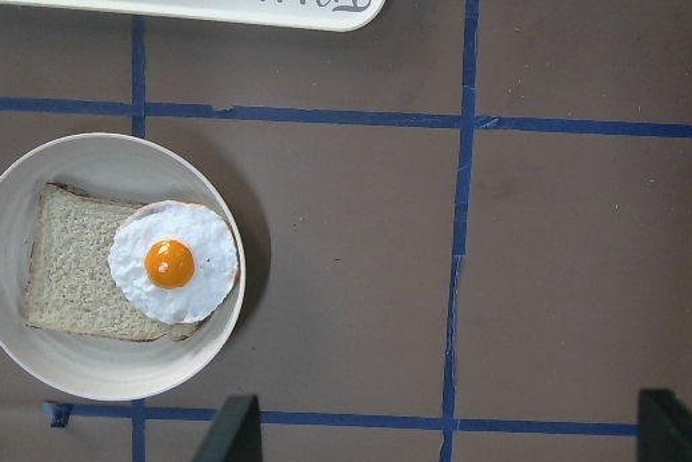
Operator question: how far should I jog the arm left/right and up/down to center on the plate at 104,159? Tell me briefly. Move 22.8 cm left and 4.1 cm up to align with the plate at 104,159.
Teleop check — nudging the hand 10 cm forward, would it still be short of the plate at 104,159? (yes/no) yes
